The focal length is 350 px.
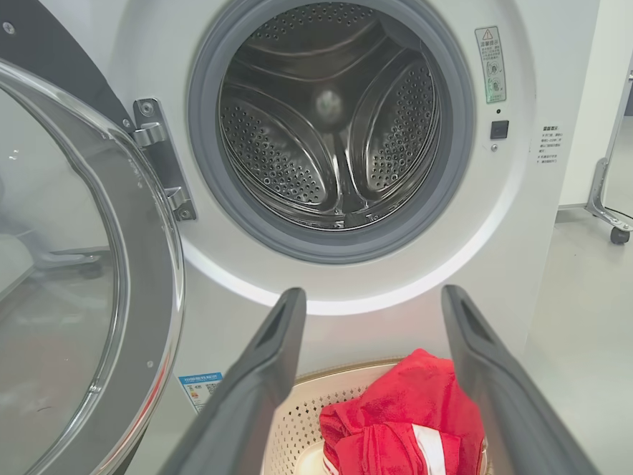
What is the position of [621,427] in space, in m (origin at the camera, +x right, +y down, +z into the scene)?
(0.469, 0.293, 0.449)

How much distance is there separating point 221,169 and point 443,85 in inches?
9.94

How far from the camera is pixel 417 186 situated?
1.423 ft

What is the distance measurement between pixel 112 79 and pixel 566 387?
75.2cm

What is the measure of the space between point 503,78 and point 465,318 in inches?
14.50

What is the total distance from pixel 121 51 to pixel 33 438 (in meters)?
0.31

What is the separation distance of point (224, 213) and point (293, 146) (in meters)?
0.34

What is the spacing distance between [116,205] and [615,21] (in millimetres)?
1101

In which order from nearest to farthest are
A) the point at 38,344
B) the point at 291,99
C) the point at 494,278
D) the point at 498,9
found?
the point at 38,344 → the point at 498,9 → the point at 494,278 → the point at 291,99

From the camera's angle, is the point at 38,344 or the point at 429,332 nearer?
the point at 38,344

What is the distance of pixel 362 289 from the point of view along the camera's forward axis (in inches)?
18.33

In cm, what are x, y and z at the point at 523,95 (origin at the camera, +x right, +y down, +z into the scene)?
(22.2, -15.4, 35.6)

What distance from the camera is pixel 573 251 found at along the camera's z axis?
2.897 ft

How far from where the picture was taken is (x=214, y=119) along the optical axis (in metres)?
0.38

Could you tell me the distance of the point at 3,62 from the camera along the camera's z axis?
0.21 meters

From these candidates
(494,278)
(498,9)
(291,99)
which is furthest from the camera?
(291,99)

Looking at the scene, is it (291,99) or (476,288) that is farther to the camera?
(291,99)

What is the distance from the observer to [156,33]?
343mm

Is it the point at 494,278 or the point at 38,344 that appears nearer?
the point at 38,344

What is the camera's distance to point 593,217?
3.437 ft

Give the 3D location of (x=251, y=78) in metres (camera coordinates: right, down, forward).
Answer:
(-0.115, -0.290, 0.678)

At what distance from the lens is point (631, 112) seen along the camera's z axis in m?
2.23

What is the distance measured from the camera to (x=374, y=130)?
2.244 ft
